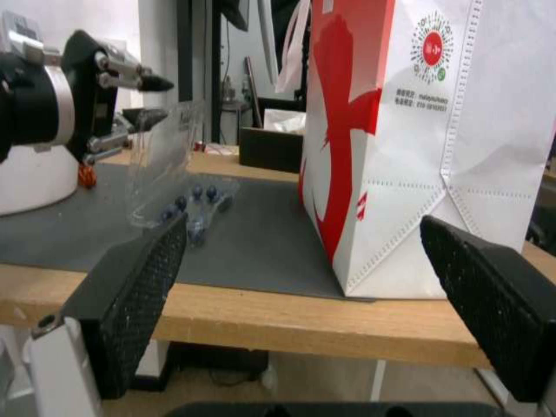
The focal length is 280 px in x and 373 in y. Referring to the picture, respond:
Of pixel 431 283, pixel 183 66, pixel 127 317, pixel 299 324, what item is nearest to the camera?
pixel 127 317

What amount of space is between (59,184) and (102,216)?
3.51 inches

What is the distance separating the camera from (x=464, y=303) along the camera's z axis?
0.307ft

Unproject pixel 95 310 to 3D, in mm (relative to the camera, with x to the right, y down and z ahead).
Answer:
(-44, 18, 68)

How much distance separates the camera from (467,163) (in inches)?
10.97

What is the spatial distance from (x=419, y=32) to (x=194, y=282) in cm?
28.1

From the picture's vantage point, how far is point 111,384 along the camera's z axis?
70mm

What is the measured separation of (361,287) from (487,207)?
0.15 meters

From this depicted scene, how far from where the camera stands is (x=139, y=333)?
3.18 inches

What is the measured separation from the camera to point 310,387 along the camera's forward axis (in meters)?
1.18

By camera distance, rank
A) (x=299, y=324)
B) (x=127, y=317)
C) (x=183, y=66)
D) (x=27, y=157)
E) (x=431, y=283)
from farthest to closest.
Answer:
(x=183, y=66) > (x=27, y=157) > (x=431, y=283) > (x=299, y=324) > (x=127, y=317)

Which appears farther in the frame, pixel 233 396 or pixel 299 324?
pixel 233 396

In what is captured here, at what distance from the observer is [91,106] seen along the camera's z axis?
11.66 inches

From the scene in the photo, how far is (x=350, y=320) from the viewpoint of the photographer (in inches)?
10.69

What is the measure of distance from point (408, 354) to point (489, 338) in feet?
0.65

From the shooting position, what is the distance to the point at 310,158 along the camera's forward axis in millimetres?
402

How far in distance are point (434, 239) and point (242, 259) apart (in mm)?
267

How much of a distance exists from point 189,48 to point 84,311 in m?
1.02

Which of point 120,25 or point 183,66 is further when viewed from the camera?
point 183,66

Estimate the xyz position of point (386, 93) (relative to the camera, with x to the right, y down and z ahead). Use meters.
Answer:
(0.096, -0.078, 0.249)

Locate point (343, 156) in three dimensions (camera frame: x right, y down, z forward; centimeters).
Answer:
(6.9, -4.3, 30.0)

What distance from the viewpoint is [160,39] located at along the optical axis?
0.95m
